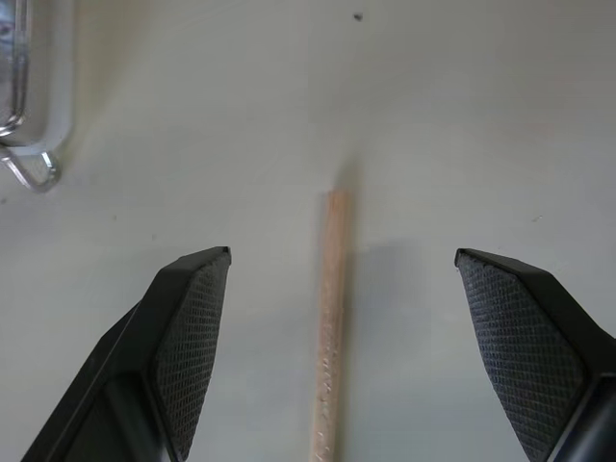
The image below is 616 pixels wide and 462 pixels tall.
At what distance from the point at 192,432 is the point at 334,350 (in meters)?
0.06

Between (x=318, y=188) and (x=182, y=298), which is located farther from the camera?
(x=318, y=188)

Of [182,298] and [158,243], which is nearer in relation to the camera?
[182,298]

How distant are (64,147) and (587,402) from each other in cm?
16.8

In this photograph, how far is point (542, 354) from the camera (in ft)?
0.22

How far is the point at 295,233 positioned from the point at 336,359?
44 mm

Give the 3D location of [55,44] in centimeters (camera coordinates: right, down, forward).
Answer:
(-9.6, -7.1, 14.4)

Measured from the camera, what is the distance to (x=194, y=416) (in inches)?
2.96

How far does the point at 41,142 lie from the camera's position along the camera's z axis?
0.14 metres

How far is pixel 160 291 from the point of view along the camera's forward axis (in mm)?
72

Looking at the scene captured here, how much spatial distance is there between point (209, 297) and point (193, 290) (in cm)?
1.1

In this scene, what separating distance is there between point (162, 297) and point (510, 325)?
69mm

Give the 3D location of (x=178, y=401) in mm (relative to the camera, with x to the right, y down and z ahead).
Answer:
(-23, 30, 67)

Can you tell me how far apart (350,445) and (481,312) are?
6.6 cm

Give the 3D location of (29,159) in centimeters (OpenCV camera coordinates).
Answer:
(-10.4, -2.7, 14.2)

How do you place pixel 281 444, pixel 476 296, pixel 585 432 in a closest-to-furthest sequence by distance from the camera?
1. pixel 585 432
2. pixel 476 296
3. pixel 281 444

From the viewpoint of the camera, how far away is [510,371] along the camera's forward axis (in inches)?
3.06

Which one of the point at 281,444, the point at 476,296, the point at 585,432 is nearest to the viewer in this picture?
the point at 585,432

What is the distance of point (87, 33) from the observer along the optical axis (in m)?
0.15

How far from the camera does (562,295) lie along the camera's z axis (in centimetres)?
7.0

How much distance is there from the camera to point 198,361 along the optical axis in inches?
3.01

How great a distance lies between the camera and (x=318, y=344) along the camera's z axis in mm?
127

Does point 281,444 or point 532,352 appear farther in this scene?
point 281,444
